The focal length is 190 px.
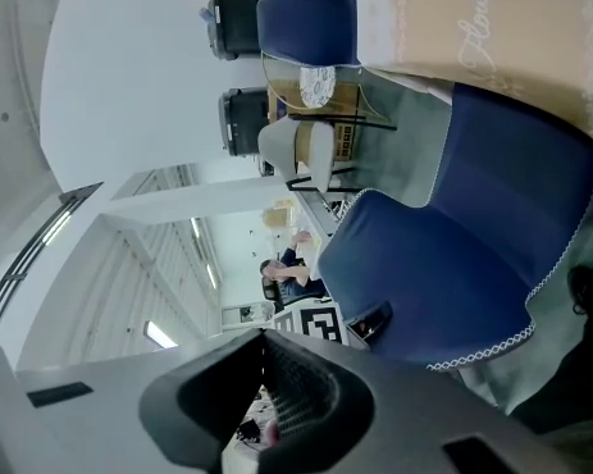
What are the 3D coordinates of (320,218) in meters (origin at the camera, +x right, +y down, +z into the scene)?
(0.181, -0.137, 1.443)

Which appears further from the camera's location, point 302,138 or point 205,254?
point 205,254

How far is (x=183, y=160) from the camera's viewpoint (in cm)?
207.8

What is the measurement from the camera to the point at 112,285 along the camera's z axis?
1.575 meters

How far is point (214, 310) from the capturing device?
474.8 centimetres

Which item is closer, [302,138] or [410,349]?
[410,349]

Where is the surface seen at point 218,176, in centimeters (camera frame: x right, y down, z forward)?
(-188.8, -151.1, 437.5)

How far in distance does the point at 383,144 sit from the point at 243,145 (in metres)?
1.105

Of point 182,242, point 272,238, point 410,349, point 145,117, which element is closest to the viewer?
point 410,349

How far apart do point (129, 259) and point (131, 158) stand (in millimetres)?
1356

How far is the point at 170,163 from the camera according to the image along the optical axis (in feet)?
6.691

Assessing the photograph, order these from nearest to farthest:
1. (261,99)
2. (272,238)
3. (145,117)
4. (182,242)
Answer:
1. (261,99)
2. (145,117)
3. (182,242)
4. (272,238)

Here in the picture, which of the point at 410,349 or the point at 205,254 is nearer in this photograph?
the point at 410,349

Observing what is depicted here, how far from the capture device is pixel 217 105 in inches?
70.15

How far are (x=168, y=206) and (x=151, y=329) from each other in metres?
1.522

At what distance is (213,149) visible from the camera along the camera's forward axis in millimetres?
2102

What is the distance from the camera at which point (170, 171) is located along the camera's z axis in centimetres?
343.6

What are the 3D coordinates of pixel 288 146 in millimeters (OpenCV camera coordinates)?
(-45, -687, 1399)

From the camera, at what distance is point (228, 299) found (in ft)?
16.241

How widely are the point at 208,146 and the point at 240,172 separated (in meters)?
2.462

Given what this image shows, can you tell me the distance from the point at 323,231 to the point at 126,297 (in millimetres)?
2449

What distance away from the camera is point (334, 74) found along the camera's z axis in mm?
790

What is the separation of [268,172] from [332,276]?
2.919m
